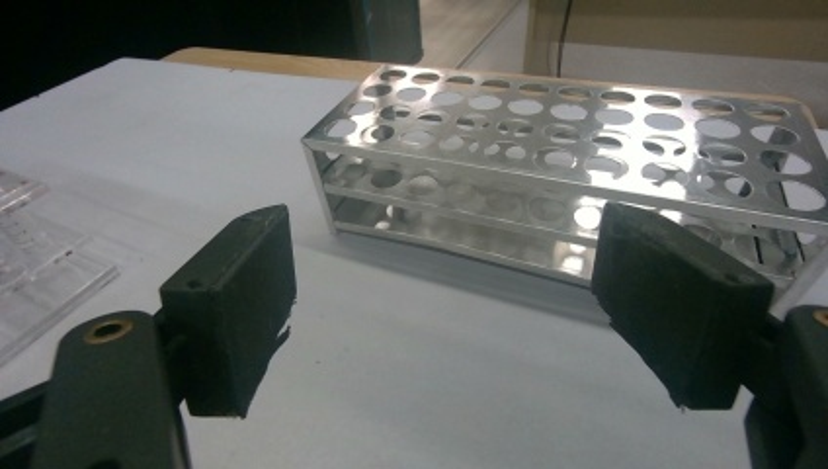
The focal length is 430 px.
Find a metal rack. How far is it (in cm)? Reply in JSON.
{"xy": [588, 147], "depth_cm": 20.3}
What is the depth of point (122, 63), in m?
0.571
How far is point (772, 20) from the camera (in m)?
1.154
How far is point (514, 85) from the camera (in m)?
0.255
